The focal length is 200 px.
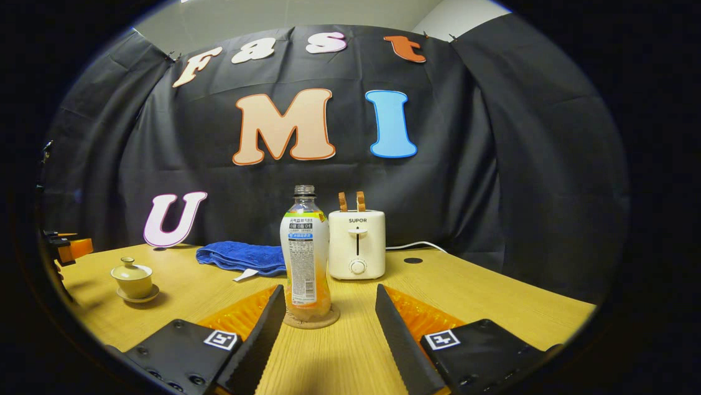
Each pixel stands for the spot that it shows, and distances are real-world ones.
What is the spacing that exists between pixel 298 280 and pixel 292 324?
91 mm

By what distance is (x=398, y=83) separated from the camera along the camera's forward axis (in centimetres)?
69.2

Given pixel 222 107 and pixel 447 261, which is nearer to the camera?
pixel 447 261

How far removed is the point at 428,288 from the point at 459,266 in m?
0.173

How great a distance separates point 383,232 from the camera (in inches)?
16.38

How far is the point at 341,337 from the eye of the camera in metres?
0.203

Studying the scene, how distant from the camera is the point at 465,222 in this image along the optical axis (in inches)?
25.79

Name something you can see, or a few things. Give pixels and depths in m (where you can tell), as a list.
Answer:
- toaster [357,245]: 0.403 m
- water bottle [305,255]
- teacup [132,278]
- coaster [311,318]: 0.233 m

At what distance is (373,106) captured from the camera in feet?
2.244

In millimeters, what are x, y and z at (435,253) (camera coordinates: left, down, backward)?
(-287, 208, -597)

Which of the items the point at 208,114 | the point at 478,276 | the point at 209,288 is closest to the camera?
the point at 209,288

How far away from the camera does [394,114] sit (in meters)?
0.677

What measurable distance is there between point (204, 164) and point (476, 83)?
50.24 inches

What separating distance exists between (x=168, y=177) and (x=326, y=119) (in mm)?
788

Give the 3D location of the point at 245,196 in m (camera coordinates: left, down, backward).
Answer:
(0.393, -0.006, -0.674)

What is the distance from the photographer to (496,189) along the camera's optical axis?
0.613 metres

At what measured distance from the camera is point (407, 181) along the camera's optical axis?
26.10 inches

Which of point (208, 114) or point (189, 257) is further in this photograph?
point (208, 114)
